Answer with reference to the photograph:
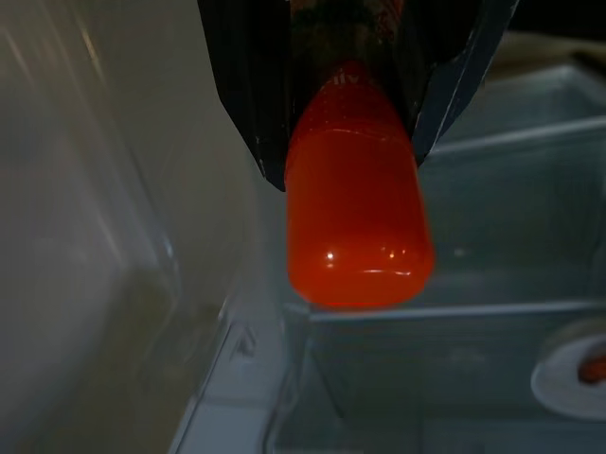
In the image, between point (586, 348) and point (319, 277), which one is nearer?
point (319, 277)

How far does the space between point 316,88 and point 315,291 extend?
40mm

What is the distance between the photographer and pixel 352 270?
0.06 meters

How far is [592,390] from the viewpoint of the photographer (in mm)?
403

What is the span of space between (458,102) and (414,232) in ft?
0.09

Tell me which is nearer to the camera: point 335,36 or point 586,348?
point 335,36

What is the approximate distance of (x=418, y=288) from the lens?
0.07m

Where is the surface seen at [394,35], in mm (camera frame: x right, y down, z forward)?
(19, -42, 78)

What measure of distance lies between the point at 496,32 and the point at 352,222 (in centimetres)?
4.0

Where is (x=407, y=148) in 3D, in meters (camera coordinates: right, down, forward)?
(0.019, -0.015, 0.068)

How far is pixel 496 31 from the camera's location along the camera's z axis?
0.06m

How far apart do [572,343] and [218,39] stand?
48.6cm

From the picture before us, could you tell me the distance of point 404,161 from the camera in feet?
0.21

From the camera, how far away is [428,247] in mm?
63

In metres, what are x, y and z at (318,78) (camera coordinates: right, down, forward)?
(0.003, -0.032, 0.076)

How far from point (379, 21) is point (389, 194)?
0.04 m

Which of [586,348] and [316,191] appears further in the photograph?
[586,348]

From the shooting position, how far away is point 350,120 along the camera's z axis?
0.07m

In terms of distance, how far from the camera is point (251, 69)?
0.206 feet

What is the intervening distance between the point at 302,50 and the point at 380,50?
0.02 m

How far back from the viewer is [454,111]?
0.07m
